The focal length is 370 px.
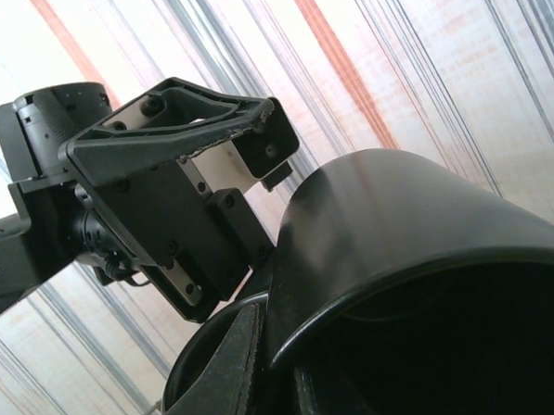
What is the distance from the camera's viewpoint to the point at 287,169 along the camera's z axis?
0.846 ft

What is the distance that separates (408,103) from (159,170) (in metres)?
0.42

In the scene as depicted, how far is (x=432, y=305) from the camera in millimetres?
150

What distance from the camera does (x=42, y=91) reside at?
0.711 feet

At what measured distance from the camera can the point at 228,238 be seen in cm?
22.3

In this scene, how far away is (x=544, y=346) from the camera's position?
0.371 feet

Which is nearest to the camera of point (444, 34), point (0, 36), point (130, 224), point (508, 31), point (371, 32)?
point (130, 224)

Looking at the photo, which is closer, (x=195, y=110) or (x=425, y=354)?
(x=425, y=354)

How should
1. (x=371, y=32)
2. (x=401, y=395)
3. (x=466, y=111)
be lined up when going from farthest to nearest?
1. (x=371, y=32)
2. (x=466, y=111)
3. (x=401, y=395)

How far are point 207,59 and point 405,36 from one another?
0.47 metres

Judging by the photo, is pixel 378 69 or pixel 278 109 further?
pixel 378 69

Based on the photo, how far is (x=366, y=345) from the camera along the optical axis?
141 millimetres

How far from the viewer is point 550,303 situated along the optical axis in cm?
11.1

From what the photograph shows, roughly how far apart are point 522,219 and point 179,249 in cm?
15.6

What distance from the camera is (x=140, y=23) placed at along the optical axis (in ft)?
2.42

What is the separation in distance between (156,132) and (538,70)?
38.1 centimetres

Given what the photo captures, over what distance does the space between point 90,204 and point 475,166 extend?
46.5 cm

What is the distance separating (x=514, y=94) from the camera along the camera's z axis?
383mm

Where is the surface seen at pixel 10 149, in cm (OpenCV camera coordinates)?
(-17.1, -3.7, 22.9)

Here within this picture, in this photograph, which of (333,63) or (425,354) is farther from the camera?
(333,63)

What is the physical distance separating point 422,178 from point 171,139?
88 millimetres

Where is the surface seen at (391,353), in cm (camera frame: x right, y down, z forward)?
(4.3, 5.5, 14.0)

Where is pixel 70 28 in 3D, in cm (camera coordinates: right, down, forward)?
(-40.2, -34.9, 69.1)
